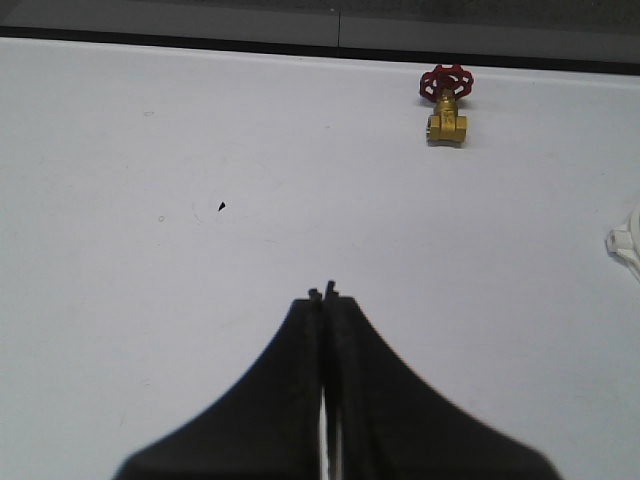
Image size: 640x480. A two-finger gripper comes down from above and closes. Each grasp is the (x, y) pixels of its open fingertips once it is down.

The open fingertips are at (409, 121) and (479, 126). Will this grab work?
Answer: Yes

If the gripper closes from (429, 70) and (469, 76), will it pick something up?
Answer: No

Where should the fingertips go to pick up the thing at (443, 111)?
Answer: [[423, 106], [466, 112]]

